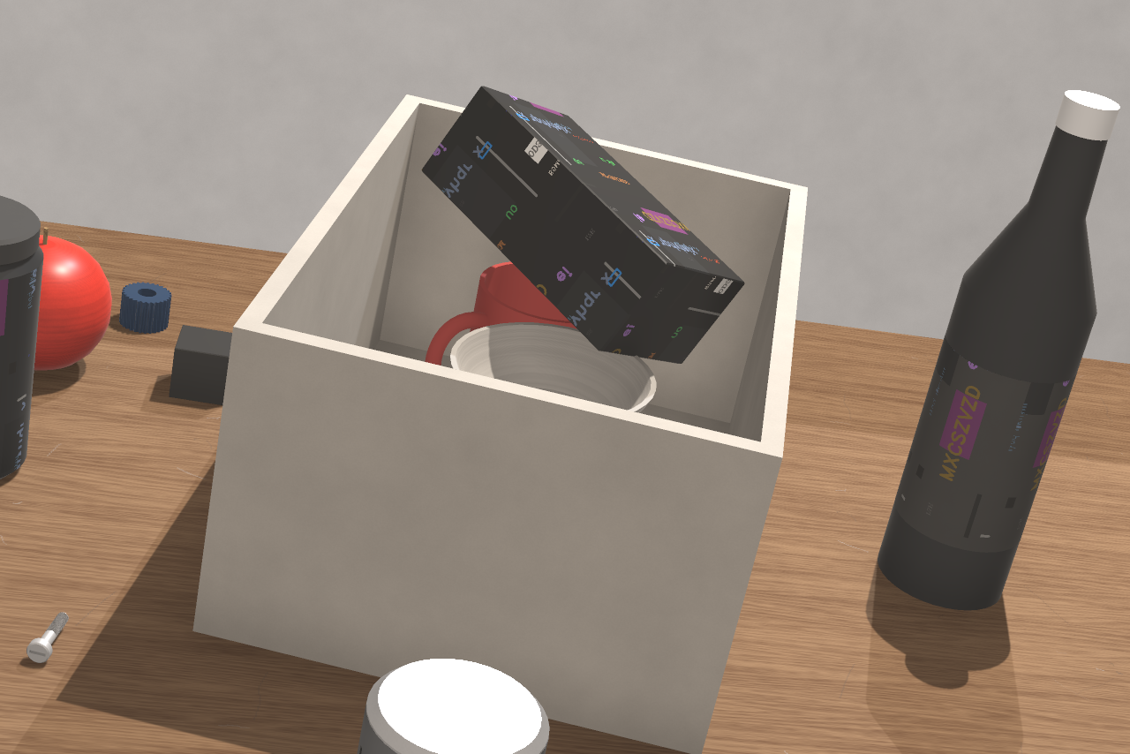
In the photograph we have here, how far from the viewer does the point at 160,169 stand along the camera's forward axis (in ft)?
4.85

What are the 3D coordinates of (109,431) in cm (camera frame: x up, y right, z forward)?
(-3.1, -26.4, 115.9)

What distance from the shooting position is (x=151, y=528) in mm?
1075

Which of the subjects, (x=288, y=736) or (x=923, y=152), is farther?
(x=923, y=152)

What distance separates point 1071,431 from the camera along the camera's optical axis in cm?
141.9

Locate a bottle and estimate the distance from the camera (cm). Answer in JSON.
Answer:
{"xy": [1002, 381], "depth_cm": 110.0}

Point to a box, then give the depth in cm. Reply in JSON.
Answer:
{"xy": [582, 228], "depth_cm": 110.4}

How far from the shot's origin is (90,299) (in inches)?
46.44

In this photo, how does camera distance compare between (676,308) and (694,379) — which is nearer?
(676,308)

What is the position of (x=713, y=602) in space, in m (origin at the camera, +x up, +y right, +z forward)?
(-0.107, 0.071, 0.950)

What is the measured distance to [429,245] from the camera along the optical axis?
4.254 ft

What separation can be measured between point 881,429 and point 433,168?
0.39m

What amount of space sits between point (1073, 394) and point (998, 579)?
35.5 centimetres

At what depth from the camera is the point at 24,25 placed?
1419 mm

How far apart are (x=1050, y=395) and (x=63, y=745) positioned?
1.828 ft

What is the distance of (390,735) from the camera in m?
0.78

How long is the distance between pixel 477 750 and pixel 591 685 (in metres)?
0.21

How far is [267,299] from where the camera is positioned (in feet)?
3.14

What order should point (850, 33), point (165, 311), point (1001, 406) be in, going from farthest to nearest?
point (850, 33) → point (165, 311) → point (1001, 406)
